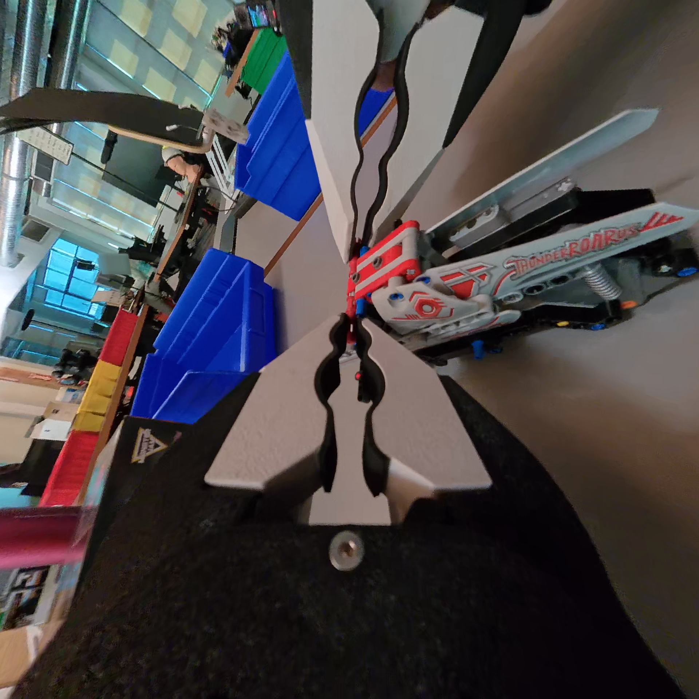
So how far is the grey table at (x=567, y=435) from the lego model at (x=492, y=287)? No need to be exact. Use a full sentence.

In the real scene, the grey table at (x=567, y=435) and the lego model at (x=492, y=287) are separated by 0.08 m, point to point.

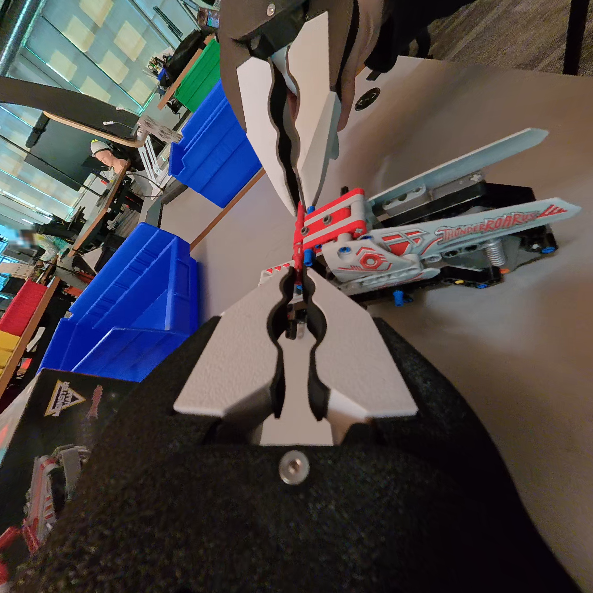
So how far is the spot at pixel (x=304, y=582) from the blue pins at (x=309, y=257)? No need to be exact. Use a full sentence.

In the real scene, the spot at pixel (x=304, y=582) and the blue pins at (x=309, y=257) are separated by 0.12 m, point to point.

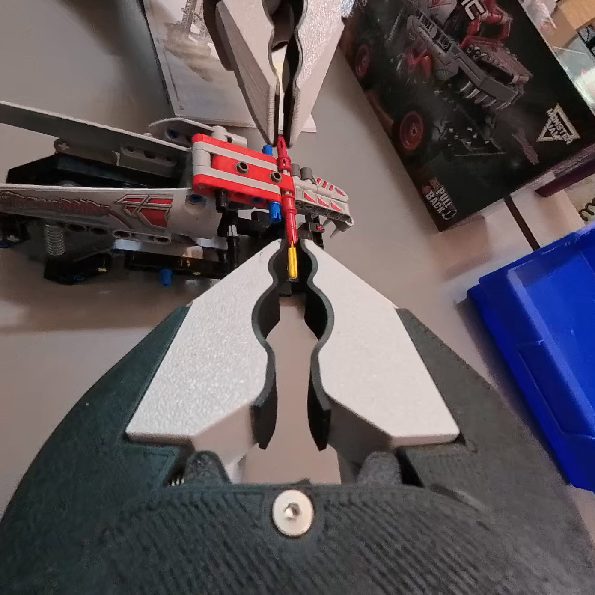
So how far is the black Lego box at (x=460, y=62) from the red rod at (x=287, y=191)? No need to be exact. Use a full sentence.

In the real scene, the black Lego box at (x=460, y=62) and the red rod at (x=287, y=191) are separated by 0.24 m, point to point.

